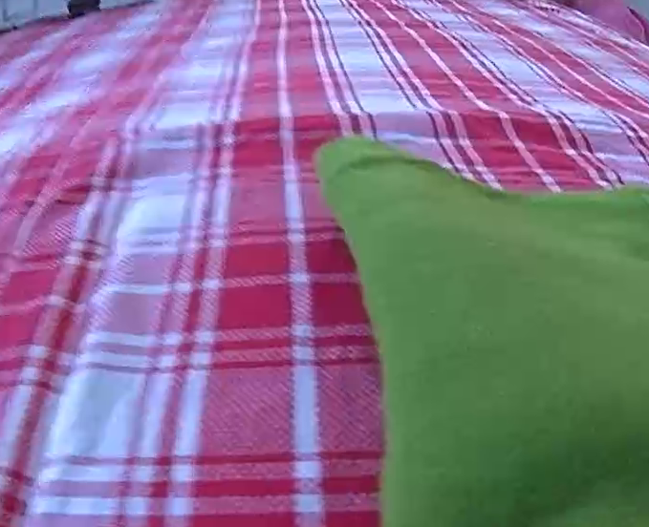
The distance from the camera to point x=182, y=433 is 187 mm.
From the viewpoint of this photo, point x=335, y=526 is 158 mm away.
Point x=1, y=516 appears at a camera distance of 155 mm.
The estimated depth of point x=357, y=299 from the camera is 252 mm.
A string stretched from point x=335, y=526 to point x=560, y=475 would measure 67 mm.
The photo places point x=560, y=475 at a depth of 133 mm.
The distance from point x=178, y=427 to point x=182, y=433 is 4 mm.
